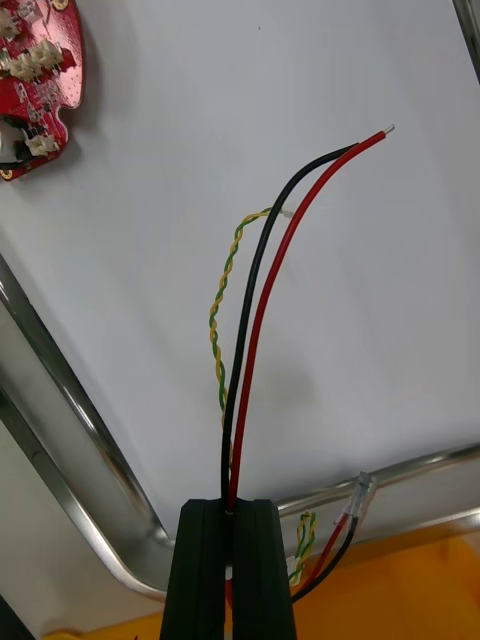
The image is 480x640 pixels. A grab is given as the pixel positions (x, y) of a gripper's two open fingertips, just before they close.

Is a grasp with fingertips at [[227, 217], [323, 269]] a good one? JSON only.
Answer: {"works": true}

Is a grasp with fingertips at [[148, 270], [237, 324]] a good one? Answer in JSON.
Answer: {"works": false, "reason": "misses"}

